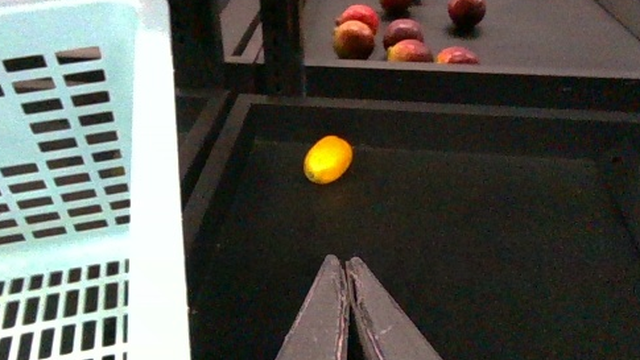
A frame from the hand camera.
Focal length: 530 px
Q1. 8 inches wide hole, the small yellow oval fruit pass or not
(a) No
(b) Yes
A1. b

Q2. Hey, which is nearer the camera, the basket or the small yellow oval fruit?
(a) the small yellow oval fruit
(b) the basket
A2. b

